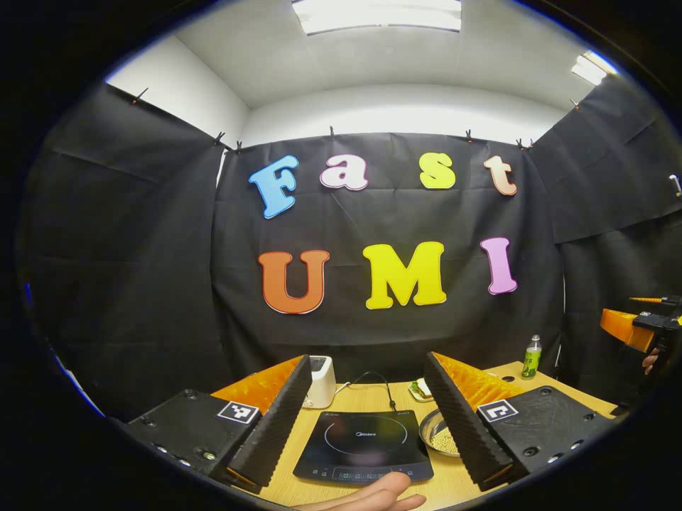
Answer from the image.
- the spot at pixel (354,279) depth value: 90.5 cm
- range to the green bottle at (531,357): 46.7 cm
- camera-to-spot at pixel (391,107) distance: 159.9 cm
- sensor-to-white toaster at (322,380) distance: 56.9 cm
- point-to-point distance the green bottle at (531,357)–the white toaster at (322,380): 67.4 cm
- the spot at pixel (526,289) z distance from camera: 76.2 cm
- estimated depth of the spot at pixel (282,101): 190.2 cm
- greater camera distance (the spot at pixel (436,150), the spot at pixel (365,358)): The spot at pixel (436,150)
